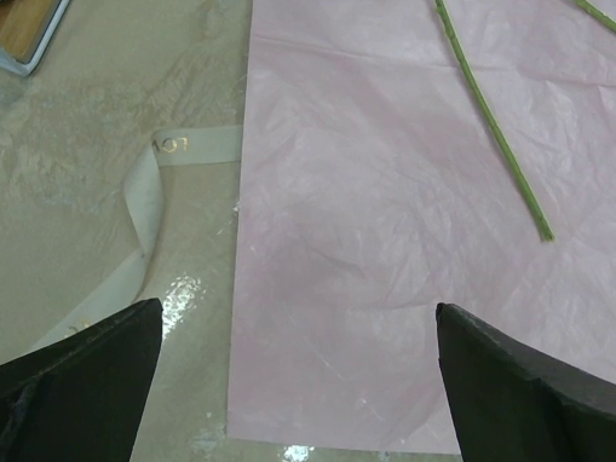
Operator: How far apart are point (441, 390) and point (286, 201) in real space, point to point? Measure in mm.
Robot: 168 millimetres
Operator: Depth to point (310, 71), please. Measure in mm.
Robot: 331 millimetres
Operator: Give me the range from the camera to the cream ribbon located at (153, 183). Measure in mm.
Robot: 301 millimetres
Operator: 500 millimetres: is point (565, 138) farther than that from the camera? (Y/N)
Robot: N
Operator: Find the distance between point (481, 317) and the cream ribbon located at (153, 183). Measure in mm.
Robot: 239 millimetres
